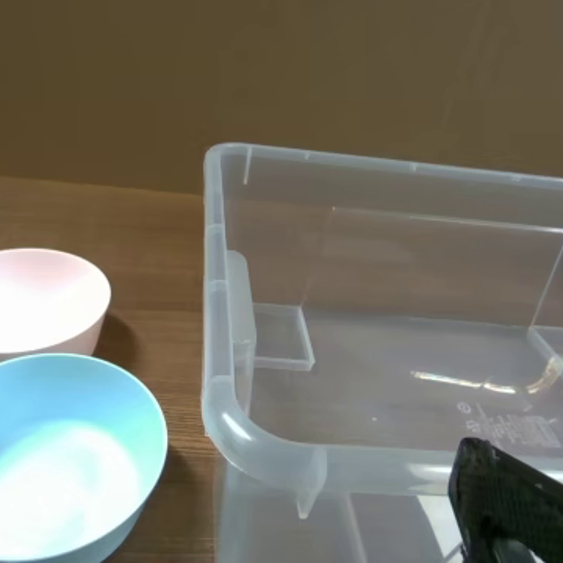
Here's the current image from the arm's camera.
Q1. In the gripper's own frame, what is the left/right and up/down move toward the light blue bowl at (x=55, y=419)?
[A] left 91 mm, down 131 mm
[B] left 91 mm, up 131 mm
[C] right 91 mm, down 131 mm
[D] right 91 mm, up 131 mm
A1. [A] left 91 mm, down 131 mm

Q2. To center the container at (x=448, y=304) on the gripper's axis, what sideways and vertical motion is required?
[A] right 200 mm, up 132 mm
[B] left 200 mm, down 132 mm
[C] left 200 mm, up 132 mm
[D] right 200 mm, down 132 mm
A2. [D] right 200 mm, down 132 mm

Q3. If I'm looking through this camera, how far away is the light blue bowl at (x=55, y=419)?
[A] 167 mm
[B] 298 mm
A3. [B] 298 mm

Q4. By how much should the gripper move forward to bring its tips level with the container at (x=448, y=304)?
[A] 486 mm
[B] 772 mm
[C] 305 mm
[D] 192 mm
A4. [C] 305 mm

